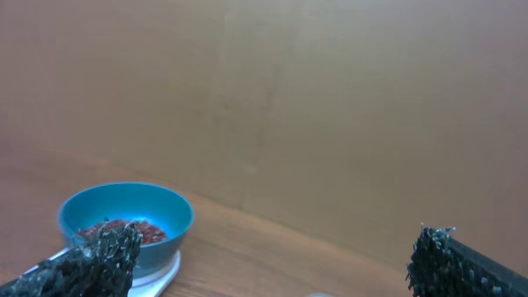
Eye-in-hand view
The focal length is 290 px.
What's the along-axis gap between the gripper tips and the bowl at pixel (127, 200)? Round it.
0.30 m
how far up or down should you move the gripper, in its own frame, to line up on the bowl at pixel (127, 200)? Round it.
0.21 m down
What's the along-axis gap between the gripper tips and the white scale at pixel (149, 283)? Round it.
0.19 m
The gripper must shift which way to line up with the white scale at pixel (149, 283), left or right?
Left
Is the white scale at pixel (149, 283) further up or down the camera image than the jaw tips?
Down
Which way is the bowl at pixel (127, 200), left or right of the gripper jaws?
Left
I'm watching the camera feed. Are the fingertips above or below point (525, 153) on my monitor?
Below
